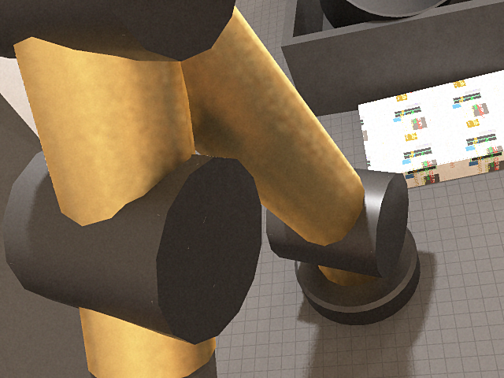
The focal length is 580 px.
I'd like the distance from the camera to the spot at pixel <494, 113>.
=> Looks like 0.635 m.
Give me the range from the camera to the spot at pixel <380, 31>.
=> It's about 0.653 m away.
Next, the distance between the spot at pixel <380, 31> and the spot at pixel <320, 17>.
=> About 0.243 m apart.
